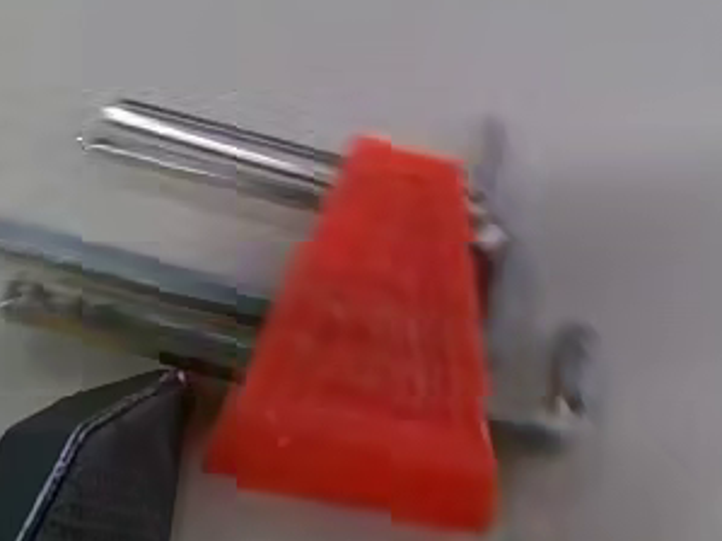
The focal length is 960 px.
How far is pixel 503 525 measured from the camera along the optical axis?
105 millimetres

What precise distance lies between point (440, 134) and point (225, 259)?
35 millimetres

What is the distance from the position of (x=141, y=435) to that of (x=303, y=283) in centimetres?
2.5

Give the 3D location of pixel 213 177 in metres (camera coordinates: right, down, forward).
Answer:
(-0.018, -0.012, 0.123)

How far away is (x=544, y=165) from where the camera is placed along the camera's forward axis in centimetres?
13.1

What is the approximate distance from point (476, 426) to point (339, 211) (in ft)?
0.10

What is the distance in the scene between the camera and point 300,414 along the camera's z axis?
0.09 metres

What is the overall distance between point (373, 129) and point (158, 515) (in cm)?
6.0

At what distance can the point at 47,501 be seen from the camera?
0.224ft

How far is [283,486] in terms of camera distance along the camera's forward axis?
94 mm

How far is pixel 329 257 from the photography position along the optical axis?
107mm

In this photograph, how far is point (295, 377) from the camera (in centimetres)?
9.6

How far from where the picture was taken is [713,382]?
11.6 centimetres

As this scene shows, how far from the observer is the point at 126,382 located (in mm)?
100

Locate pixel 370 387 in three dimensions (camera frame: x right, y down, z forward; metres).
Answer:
(0.001, 0.012, 0.096)

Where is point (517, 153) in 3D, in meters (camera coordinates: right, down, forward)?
(0.021, -0.016, 0.132)

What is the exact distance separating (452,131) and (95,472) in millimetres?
74

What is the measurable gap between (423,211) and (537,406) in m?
0.03
